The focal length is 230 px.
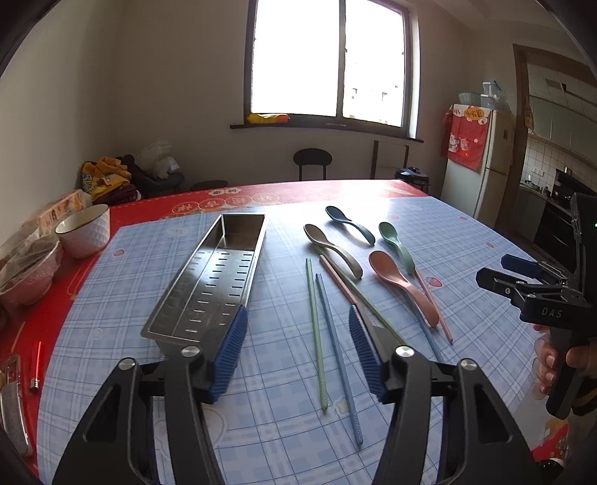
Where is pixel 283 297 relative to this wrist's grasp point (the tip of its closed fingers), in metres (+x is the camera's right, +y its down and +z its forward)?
(-0.016, 0.027, 0.151)

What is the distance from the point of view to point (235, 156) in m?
1.287

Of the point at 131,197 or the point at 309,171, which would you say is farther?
the point at 309,171

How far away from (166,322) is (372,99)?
197.0cm

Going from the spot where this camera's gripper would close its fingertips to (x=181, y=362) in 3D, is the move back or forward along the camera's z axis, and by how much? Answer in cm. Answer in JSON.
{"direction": "back", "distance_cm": 6.5}

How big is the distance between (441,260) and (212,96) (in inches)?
54.34

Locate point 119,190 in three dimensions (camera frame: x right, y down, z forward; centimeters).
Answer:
(-69.3, -22.5, 68.0)

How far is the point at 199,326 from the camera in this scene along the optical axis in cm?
23.1

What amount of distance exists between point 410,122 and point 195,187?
5.920 ft

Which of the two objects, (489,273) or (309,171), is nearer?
(489,273)

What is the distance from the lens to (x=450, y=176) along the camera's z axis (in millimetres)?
1648

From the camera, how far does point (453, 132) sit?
1477 mm

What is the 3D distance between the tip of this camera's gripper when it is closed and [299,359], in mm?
104

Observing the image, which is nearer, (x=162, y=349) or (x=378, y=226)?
(x=162, y=349)

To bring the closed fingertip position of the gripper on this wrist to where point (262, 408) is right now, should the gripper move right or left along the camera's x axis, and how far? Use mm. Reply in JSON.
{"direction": "left", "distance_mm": 29}

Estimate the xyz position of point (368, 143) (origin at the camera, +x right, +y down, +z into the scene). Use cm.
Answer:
(52.8, -77.7, 152.1)

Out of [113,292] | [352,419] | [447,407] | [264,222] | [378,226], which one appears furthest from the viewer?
[378,226]

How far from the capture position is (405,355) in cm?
7.0

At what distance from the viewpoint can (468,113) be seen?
1255 mm

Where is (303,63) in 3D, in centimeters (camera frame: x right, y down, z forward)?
(4.4, -128.2, 121.6)

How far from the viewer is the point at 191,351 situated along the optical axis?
71 millimetres

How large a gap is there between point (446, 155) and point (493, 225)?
802mm

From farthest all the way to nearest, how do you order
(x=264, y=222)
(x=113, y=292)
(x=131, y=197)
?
(x=131, y=197) → (x=264, y=222) → (x=113, y=292)

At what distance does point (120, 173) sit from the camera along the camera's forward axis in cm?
77.5

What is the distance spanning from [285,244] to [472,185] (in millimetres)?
1868

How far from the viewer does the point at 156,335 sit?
167 millimetres

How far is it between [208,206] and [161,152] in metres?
0.720
